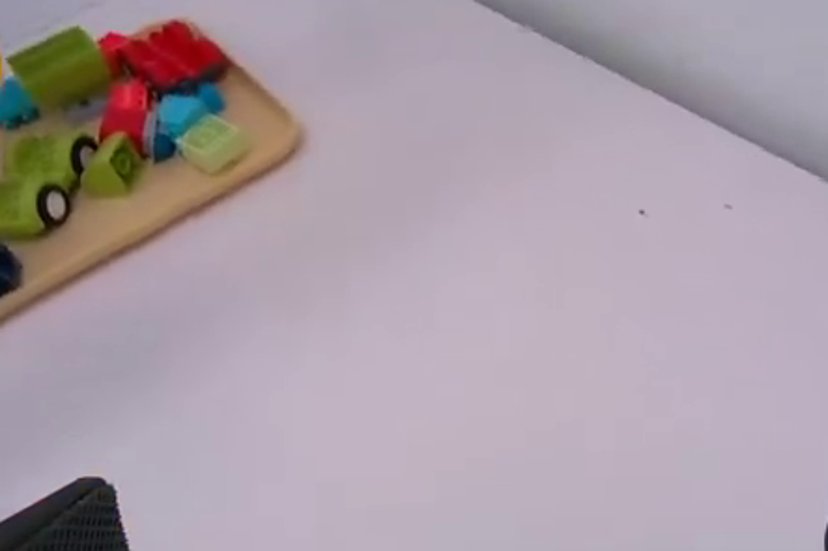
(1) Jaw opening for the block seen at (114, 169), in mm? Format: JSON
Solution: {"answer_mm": 32}
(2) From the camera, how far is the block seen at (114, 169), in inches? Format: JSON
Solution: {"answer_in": 19.6}
